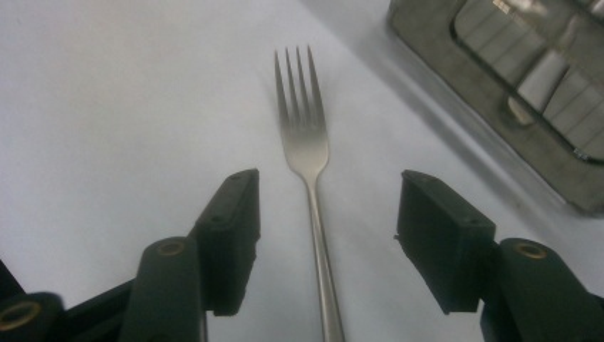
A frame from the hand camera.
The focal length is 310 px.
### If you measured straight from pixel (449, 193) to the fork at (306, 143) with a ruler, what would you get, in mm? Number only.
94

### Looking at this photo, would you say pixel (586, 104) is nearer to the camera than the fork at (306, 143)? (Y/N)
Y.

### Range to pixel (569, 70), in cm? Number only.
11.2

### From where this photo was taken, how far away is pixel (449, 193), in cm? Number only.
8.4

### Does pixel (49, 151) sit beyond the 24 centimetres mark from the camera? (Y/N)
N.

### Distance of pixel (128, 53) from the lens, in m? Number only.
0.180

